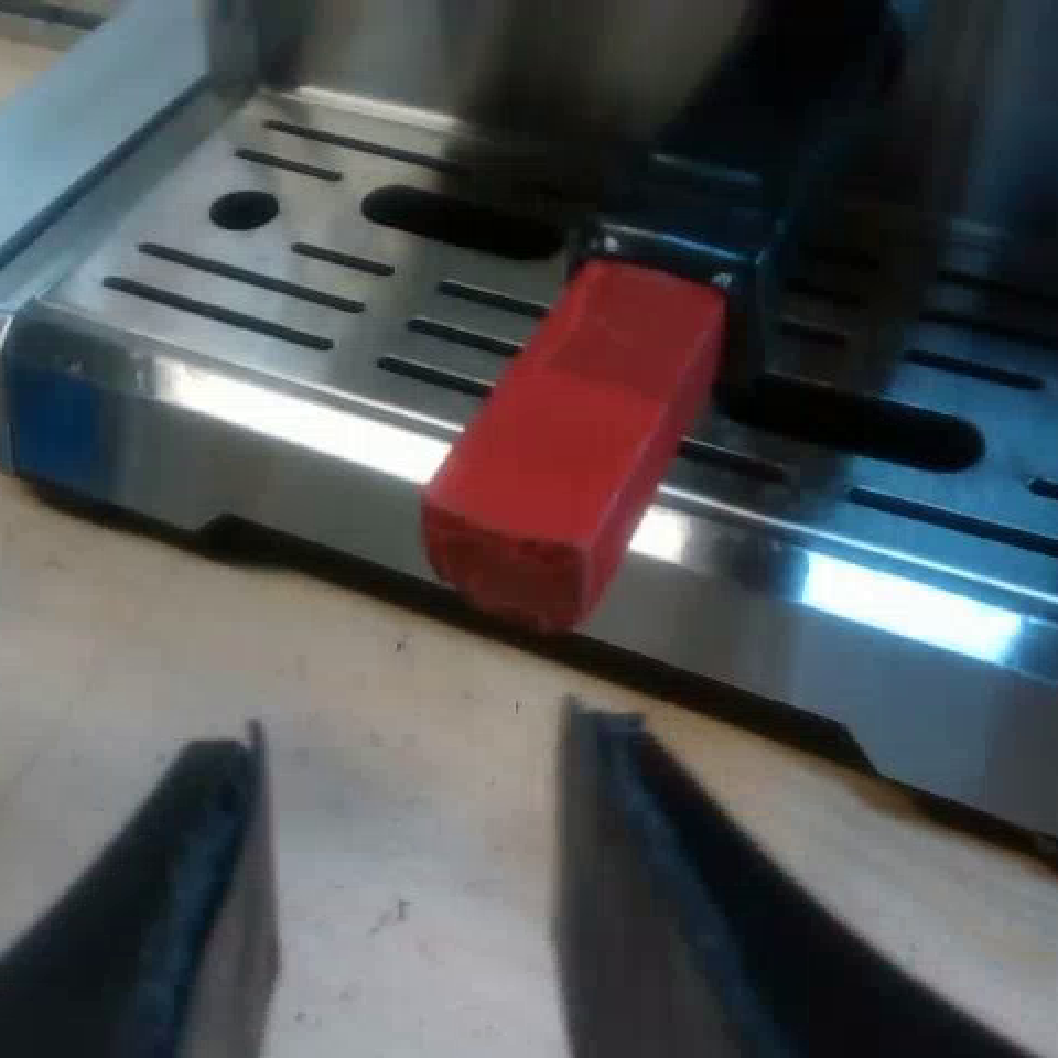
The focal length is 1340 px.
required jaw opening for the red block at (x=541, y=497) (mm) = 24
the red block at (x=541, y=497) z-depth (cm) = 16
